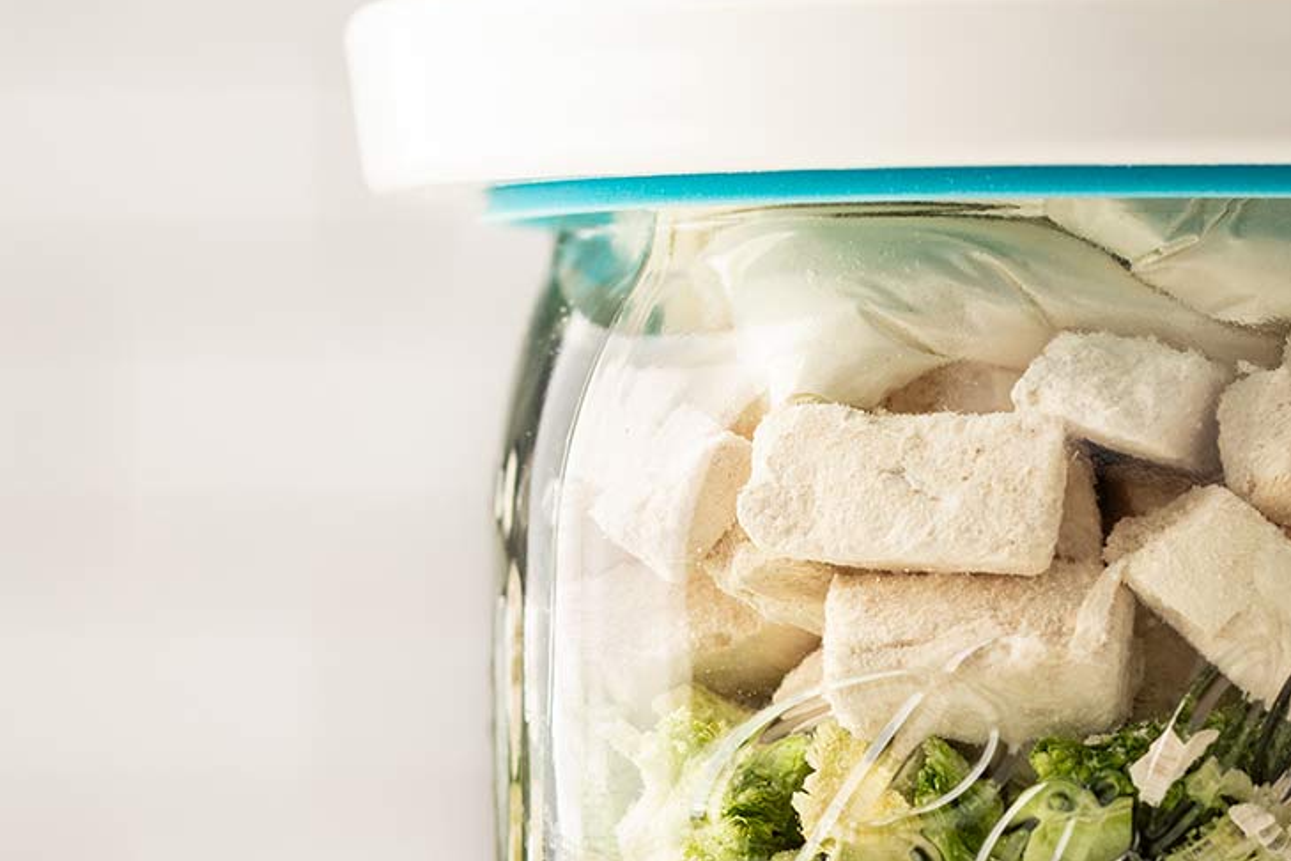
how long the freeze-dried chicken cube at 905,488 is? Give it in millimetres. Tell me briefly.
close to 27 mm
